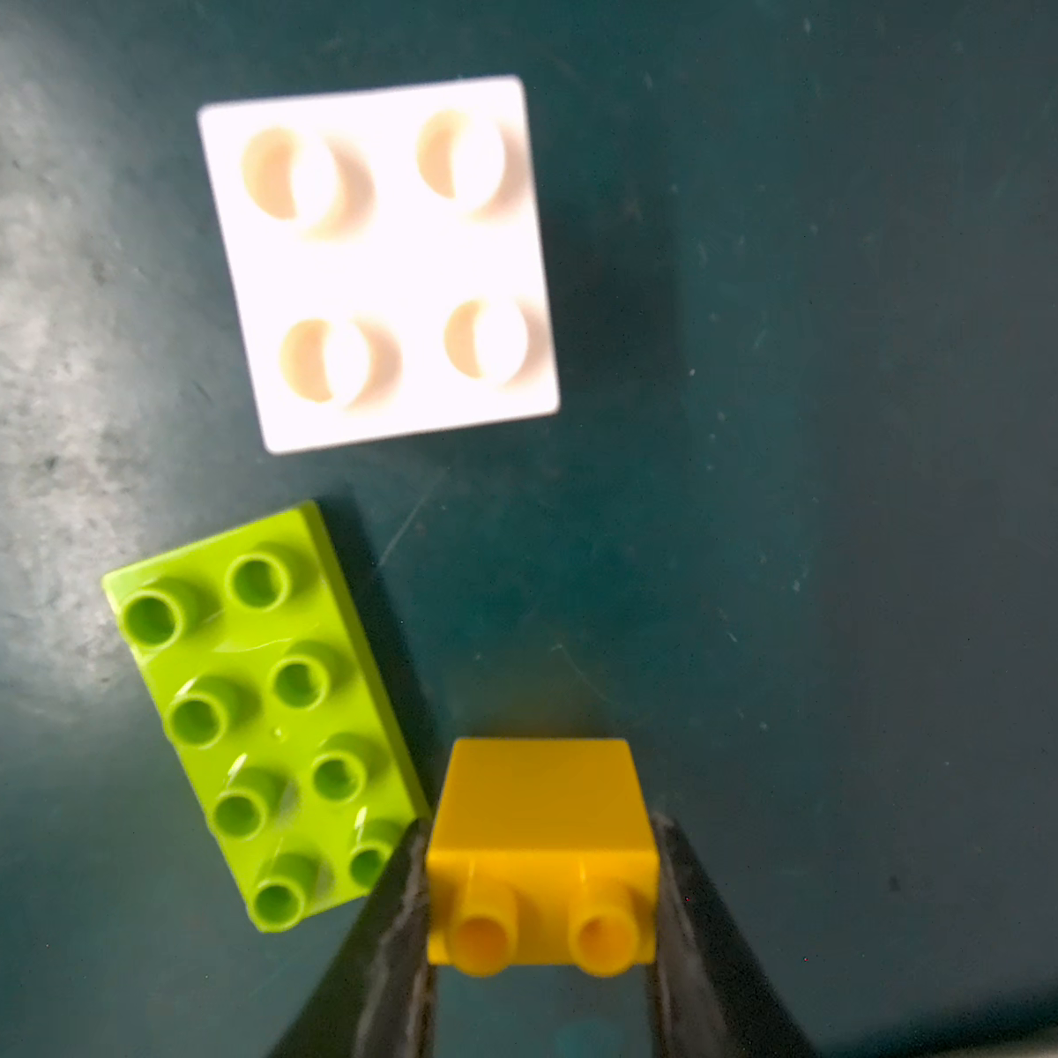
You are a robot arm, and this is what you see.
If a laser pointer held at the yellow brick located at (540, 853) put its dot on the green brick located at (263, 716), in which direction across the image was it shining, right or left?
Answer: Left
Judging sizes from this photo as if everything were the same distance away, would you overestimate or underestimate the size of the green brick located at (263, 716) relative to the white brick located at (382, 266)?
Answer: Underestimate
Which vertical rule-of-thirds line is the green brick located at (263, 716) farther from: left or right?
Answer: Right
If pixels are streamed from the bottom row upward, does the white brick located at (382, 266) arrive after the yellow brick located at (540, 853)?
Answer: Yes
